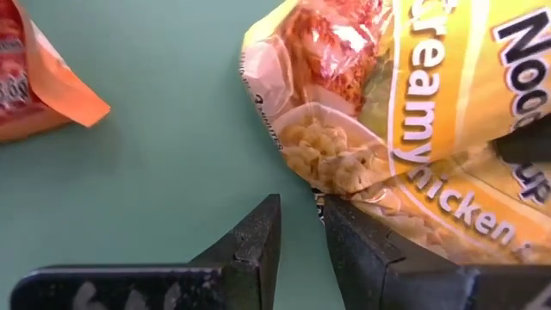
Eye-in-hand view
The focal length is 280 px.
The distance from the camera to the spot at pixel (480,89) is 7.0 cm.
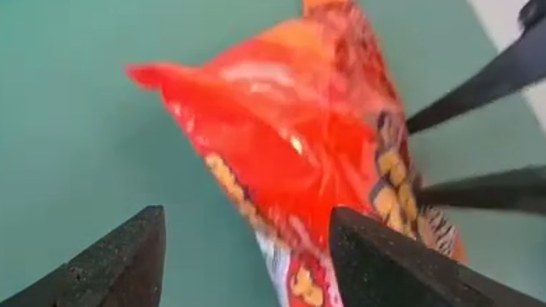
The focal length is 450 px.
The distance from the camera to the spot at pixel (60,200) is 13.8 cm.
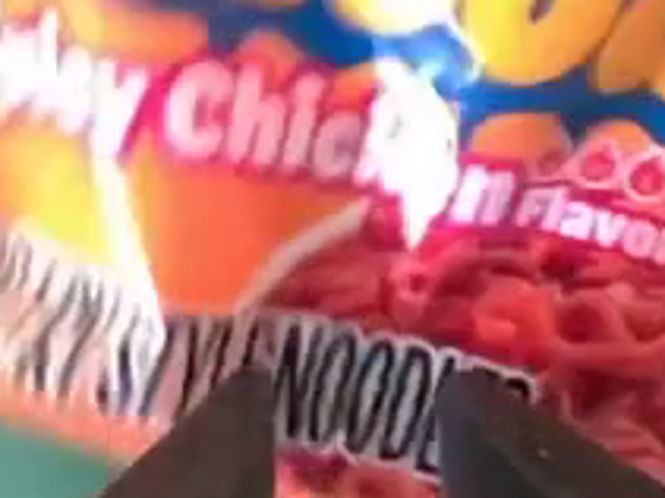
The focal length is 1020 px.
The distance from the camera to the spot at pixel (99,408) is 10.3 cm.
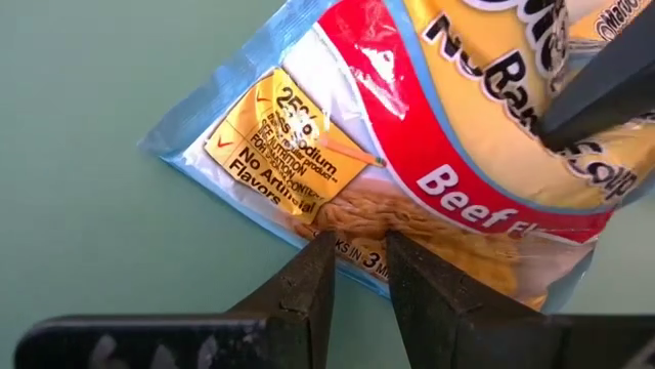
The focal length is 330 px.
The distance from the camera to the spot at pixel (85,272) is 8.1 cm.
